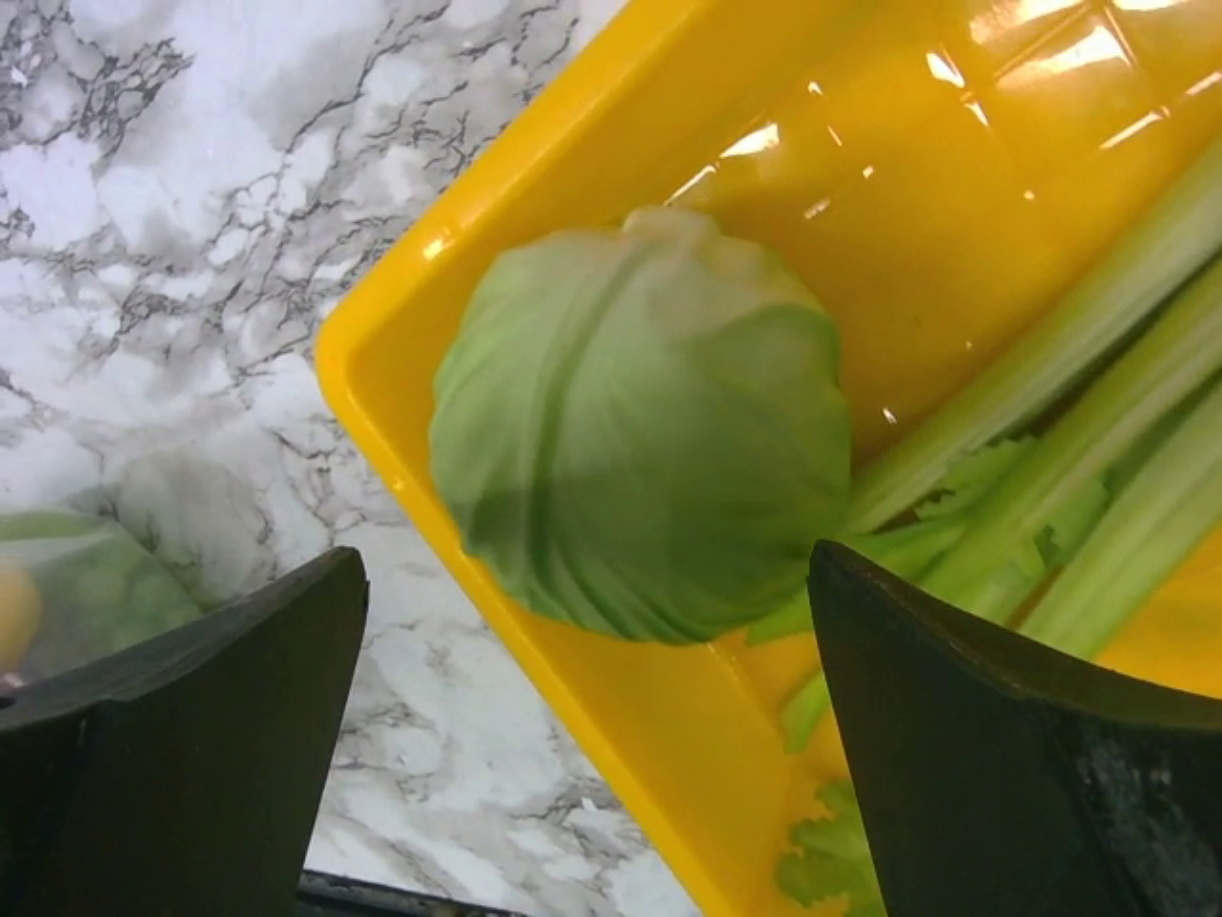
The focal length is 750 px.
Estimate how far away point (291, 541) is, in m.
0.317
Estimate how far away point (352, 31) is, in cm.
22.2
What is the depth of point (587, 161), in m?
0.153
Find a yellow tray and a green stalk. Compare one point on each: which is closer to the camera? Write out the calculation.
Yellow tray: pixel (944, 153), depth ≈ 17.2 cm
Green stalk: pixel (1173, 239), depth ≈ 14.8 cm
Compare the depths: 14.8 < 17.2
Answer: green stalk
